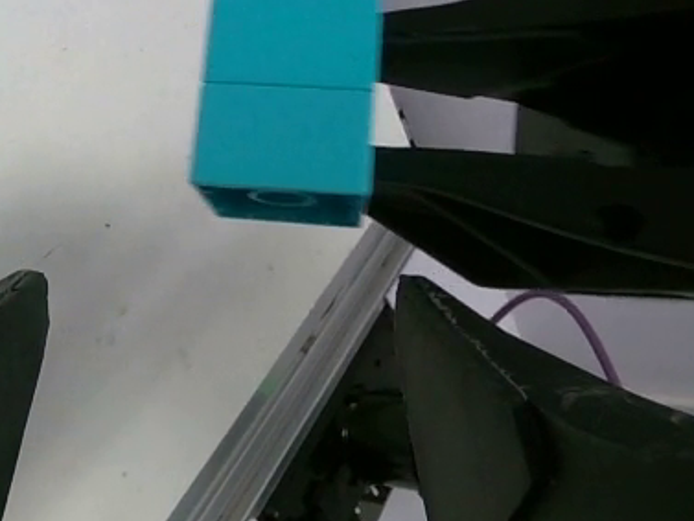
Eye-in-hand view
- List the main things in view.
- Teal blocks, black gripper fingers, white table, metal rail, purple cable
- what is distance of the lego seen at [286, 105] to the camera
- 13.1 cm
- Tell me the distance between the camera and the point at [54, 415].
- 32.4 cm
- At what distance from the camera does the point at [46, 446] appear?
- 32.1 cm
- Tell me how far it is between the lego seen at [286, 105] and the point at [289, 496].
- 37.8 cm
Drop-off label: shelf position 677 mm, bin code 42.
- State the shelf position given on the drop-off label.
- The shelf position on the label is 677 mm.
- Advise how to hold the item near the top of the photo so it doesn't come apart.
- Grip both sections gently together
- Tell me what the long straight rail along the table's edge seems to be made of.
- Metal, probably aluminium
